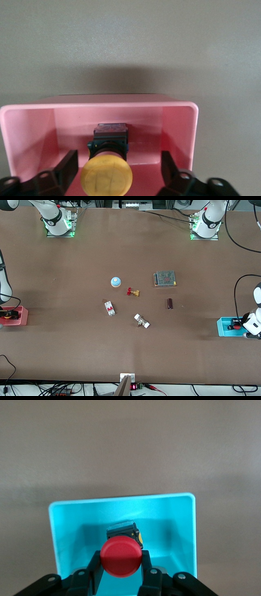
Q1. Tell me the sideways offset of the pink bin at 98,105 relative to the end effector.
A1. left by 1.4 cm

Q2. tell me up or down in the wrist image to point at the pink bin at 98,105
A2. up

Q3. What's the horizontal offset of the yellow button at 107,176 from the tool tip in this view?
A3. left by 0.7 cm

